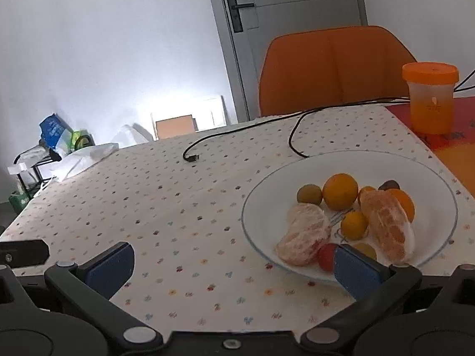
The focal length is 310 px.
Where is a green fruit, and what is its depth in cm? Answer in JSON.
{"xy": [309, 194], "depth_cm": 32.2}
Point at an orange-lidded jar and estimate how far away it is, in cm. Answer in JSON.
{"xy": [430, 97], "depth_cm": 40.8}
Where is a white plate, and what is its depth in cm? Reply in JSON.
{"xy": [428, 183], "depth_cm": 27.0}
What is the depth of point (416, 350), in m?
0.046
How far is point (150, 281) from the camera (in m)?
0.285
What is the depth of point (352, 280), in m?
0.106
